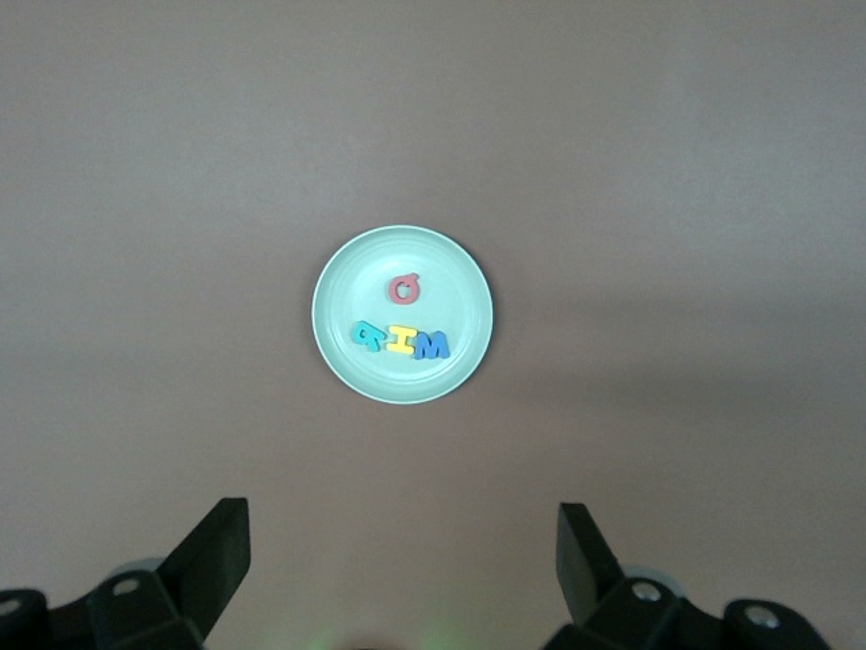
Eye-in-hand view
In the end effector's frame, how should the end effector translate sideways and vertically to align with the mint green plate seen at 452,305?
27 mm to the right; 53 mm up

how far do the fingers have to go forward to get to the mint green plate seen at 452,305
~436 mm

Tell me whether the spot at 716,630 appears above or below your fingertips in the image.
below

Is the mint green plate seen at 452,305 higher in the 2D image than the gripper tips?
yes

